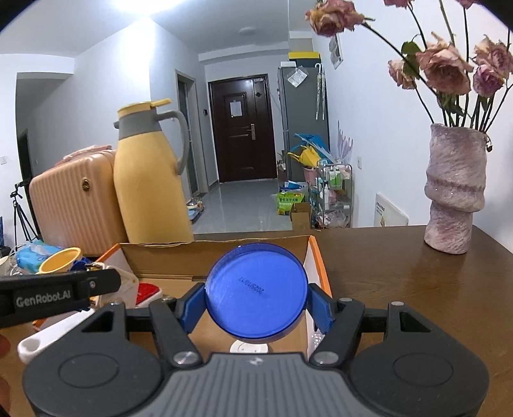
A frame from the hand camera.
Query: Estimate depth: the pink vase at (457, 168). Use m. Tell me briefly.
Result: The depth of the pink vase at (457, 168) is 0.287 meters.
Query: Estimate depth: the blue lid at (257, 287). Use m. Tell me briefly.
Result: The depth of the blue lid at (257, 287) is 0.130 meters.
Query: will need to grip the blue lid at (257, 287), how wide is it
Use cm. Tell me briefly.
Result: The real width of the blue lid at (257, 287) is roughly 5.7 centimeters.
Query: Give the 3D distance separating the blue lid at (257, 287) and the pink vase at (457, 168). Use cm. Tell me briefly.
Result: The blue lid at (257, 287) and the pink vase at (457, 168) are 39.7 centimeters apart.
